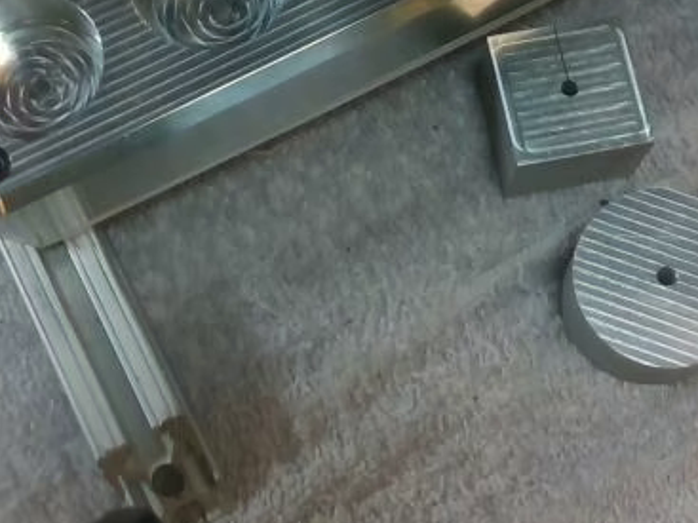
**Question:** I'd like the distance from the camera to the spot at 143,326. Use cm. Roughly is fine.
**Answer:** About 31 cm from the camera.

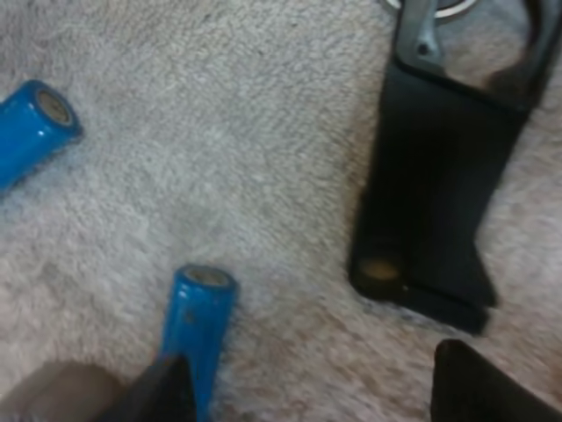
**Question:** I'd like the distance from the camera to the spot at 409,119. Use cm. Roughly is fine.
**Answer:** About 13 cm from the camera.

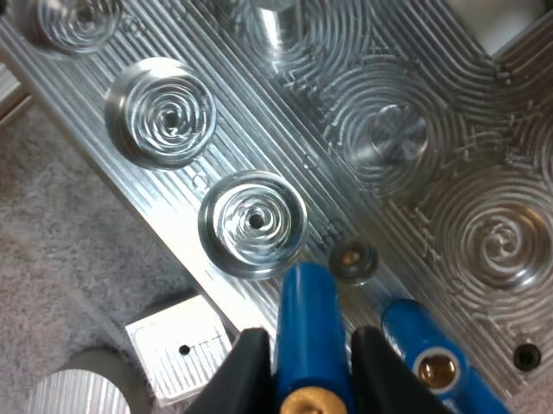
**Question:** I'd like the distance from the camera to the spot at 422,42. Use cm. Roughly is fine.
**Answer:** About 19 cm from the camera.

